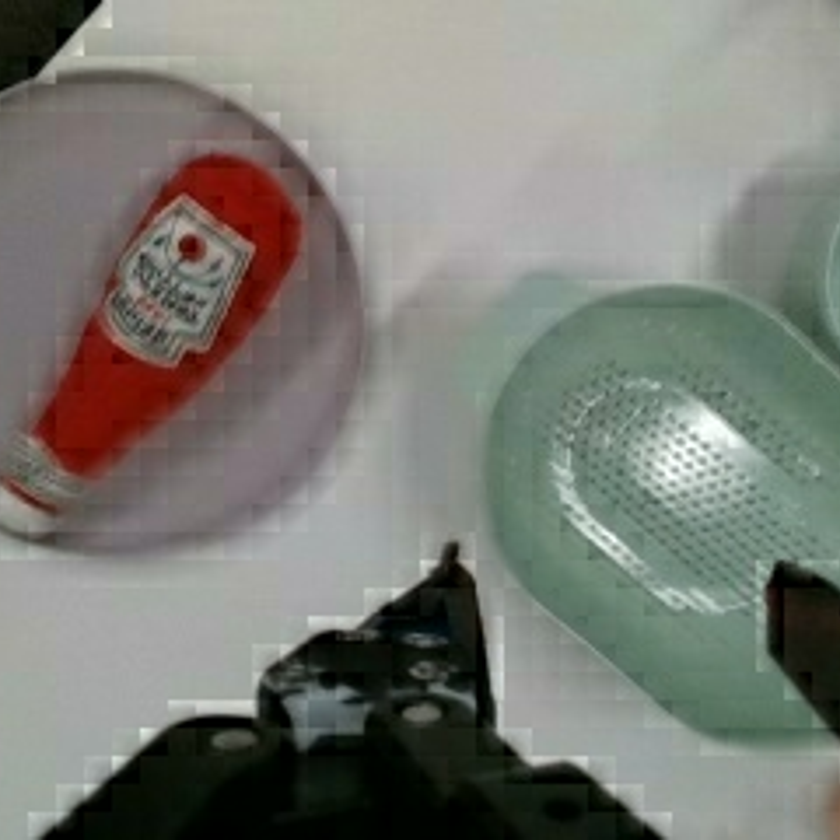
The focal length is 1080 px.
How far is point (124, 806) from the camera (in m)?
0.09
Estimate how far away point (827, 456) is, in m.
0.54
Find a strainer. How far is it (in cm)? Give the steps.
Location: (726, 502)
Endpoints: (591, 650), (838, 378)
Size in pixels = √((838 − 591)² + (650 − 378)²) = 367 px
True size ≈ 18.1 cm
Depth = focal length × true size / size in pixels = 1080 × 18.1 / 367 = 53.3 cm
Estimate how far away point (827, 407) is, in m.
0.53
